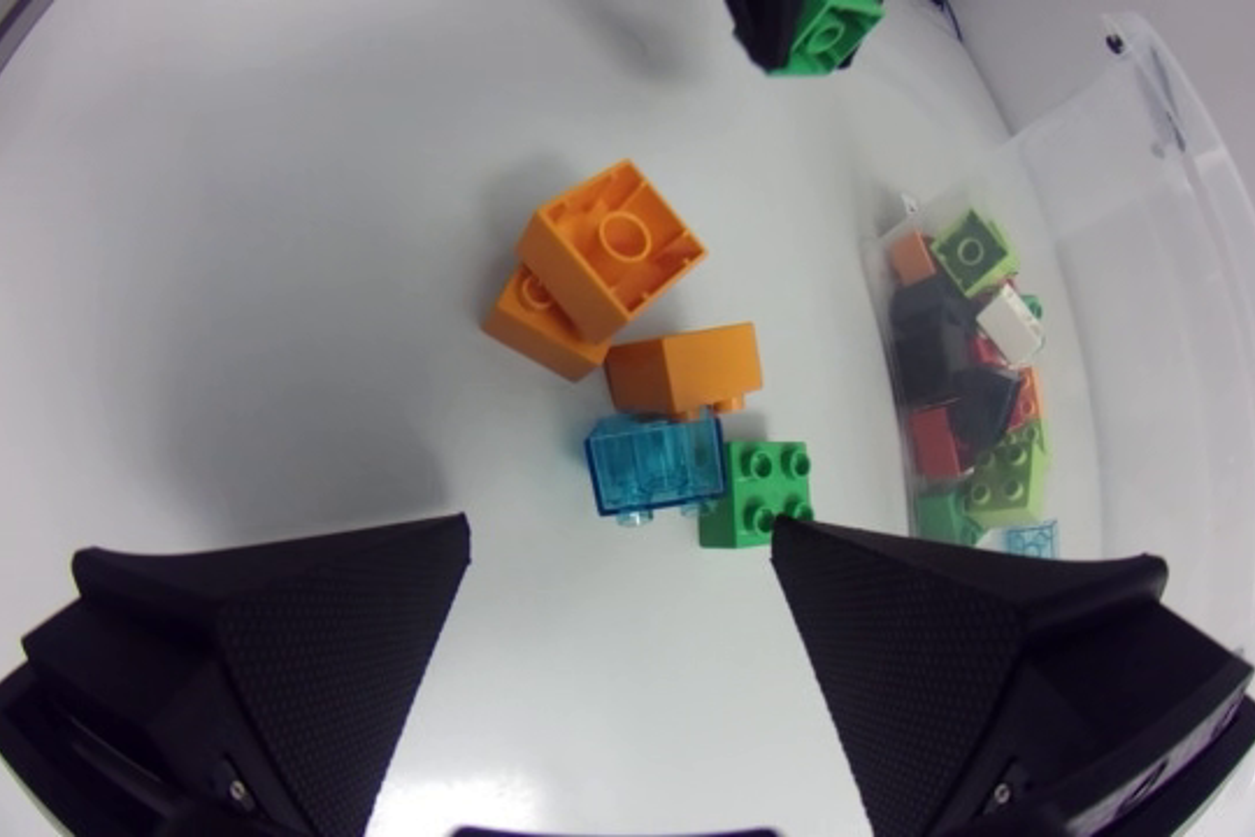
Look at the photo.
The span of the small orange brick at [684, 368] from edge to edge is 2 cm.
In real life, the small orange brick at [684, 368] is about 4 cm long.
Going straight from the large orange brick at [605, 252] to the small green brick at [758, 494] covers 8 cm.
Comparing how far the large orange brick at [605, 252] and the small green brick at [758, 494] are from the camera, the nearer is the large orange brick.
